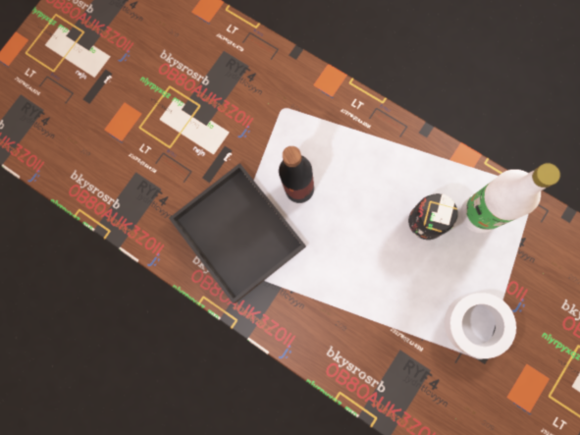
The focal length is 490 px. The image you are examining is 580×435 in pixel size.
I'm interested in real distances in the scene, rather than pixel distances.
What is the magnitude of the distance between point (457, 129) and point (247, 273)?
3.921 ft

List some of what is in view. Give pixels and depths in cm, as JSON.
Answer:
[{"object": "jar", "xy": [433, 216], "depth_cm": 85.6}, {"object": "tray", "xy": [237, 233], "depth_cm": 97.7}, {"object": "bottle", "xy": [506, 197], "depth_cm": 74.2}]

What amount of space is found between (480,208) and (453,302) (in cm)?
19.2

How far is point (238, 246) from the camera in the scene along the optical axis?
97.2cm

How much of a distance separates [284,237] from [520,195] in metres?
0.440

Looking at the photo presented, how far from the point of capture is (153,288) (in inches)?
70.73

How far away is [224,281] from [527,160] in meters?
1.333

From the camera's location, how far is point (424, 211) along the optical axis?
0.858 m

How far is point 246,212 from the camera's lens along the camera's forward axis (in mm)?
982

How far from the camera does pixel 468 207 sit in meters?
0.896

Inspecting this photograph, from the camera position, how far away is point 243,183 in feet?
3.260

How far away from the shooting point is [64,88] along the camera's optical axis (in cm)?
106.5

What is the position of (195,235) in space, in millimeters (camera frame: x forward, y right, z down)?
(982, -190, 36)

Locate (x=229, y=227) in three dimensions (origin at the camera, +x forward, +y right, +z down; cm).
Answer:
(98.0, -12.2, 2.0)

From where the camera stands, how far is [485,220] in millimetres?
847
